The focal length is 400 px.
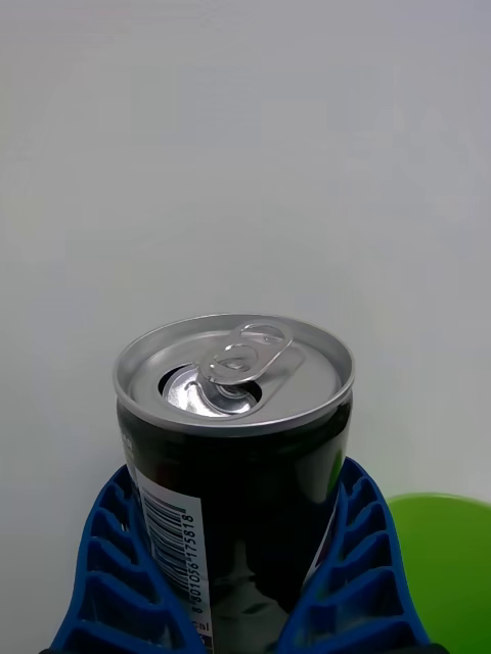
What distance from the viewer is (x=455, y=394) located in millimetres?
346

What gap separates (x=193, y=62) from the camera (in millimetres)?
192

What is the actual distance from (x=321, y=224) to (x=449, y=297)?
0.138 metres

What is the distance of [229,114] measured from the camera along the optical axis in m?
0.202

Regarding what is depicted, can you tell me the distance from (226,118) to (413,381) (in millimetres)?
229

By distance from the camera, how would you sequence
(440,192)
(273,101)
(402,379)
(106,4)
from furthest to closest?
(402,379), (440,192), (273,101), (106,4)

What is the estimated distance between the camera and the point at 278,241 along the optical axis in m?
0.226

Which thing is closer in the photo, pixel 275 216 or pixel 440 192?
pixel 275 216

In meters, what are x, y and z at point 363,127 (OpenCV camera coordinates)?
(0.068, -0.115, 0.228)

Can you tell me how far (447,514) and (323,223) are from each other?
253mm

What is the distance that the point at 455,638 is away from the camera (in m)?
0.308

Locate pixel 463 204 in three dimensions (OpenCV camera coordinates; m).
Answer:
(0.158, -0.089, 0.286)

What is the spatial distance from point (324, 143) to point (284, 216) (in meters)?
0.046

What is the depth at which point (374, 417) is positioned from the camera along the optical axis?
0.293 metres

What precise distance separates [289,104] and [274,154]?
27mm

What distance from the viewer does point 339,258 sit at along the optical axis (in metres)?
0.242

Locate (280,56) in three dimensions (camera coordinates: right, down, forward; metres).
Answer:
(0.019, -0.140, 0.204)

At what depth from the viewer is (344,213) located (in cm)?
23.6

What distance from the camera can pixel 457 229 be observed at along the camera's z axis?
0.950ft

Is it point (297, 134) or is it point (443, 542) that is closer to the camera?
point (297, 134)

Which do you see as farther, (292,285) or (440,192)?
(440,192)

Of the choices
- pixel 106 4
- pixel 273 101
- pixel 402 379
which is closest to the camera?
pixel 106 4

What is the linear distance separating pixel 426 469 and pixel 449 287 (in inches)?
6.37
